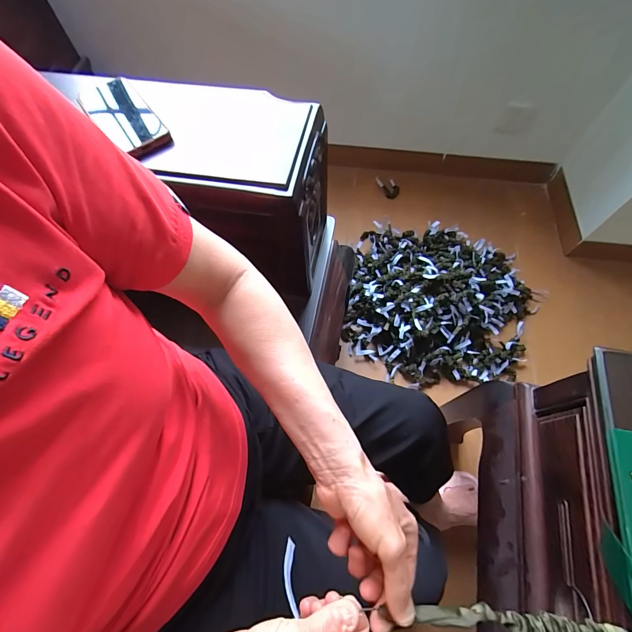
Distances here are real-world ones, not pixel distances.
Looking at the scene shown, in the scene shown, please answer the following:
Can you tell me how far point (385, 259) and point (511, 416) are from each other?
0.63m

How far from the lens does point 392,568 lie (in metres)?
0.25

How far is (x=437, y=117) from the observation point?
1.03 metres

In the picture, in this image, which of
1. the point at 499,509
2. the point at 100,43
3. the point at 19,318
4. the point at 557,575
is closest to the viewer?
the point at 19,318

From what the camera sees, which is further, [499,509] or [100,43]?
[100,43]

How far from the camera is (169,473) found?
269 mm

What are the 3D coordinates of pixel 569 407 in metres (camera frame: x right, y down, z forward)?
(0.330, 0.119, 0.433)

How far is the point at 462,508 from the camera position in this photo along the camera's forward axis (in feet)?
2.37

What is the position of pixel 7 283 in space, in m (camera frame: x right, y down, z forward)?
(-0.128, -0.013, 0.138)

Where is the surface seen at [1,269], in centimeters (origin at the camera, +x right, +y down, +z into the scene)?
(-12.9, -1.9, 13.6)

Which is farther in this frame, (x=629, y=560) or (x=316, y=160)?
(x=316, y=160)

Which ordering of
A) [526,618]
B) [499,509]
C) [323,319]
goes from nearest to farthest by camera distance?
[526,618]
[499,509]
[323,319]

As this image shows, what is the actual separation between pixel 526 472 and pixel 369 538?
0.34 m

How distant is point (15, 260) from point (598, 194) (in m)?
1.36

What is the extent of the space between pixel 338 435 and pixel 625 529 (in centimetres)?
28.6

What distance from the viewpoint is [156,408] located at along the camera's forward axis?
0.22 metres

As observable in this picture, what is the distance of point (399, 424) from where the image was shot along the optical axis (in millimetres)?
465

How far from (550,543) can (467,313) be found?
0.61 meters

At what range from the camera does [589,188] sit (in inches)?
41.88

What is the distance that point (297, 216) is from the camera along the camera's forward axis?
0.44m

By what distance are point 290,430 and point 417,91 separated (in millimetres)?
1007

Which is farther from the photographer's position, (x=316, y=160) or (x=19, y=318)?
(x=316, y=160)

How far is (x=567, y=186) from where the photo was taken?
3.750 ft
